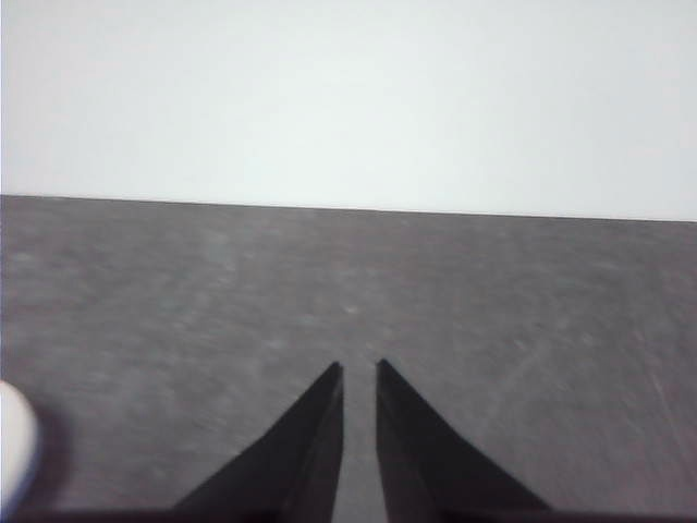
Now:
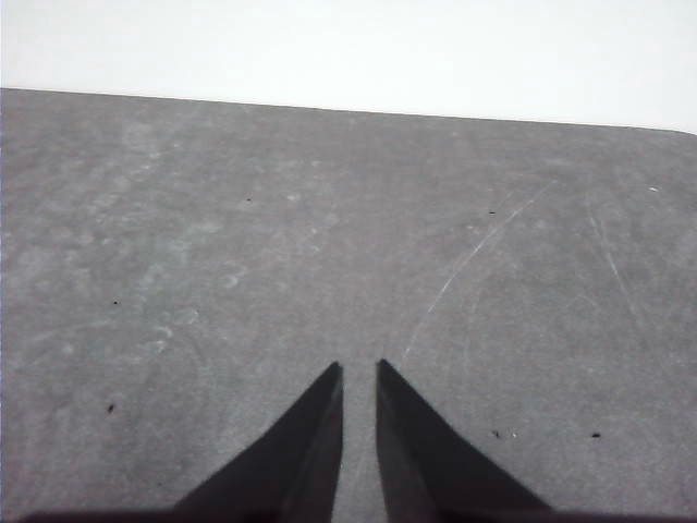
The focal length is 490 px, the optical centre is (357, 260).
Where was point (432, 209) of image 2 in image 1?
[480, 321]
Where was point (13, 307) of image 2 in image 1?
[115, 426]
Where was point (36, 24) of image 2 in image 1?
[133, 146]
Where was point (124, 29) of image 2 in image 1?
[207, 150]
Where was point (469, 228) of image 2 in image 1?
[516, 343]
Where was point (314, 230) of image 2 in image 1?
[368, 345]
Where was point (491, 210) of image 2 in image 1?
[538, 323]
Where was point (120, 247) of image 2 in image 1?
[201, 365]
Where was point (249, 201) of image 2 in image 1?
[311, 313]
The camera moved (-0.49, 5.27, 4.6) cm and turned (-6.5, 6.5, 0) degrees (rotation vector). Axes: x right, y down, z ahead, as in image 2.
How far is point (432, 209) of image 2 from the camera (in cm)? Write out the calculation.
In image 1: (480, 321)
Lens distortion: small
With the camera's turn undone = (480, 321) rotated by (6.5, -6.5, 0) degrees = (422, 264)
Shift in y = 264 - 209 = 55 px
Pixels from centre = 264 - 260 = 4 px
Depth = (focal length * move down - pixels from centre * move ahead) / shift = (490 * 5.27 - 4 * 4.6) / 55 = (2582.3 - 18.4) / 55 = 2563.9 / 55 = 46.6 cm
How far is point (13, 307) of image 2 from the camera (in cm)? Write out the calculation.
In image 1: (115, 426)
Lens distortion: small
With the camera's turn undone = (115, 426) rotated by (6.5, -6.5, 0) degrees = (51, 375)
Shift in y = 375 - 307 = 68 px
Pixels from centre = 375 - 260 = 115 px
Depth = (focal length * move down - pixels from centre * move ahead) / shift = (490 * 5.27 - 115 * 4.6) / 68 = (2582.3 - 529) / 68 = 2053.3 / 68 = 30.2 cm
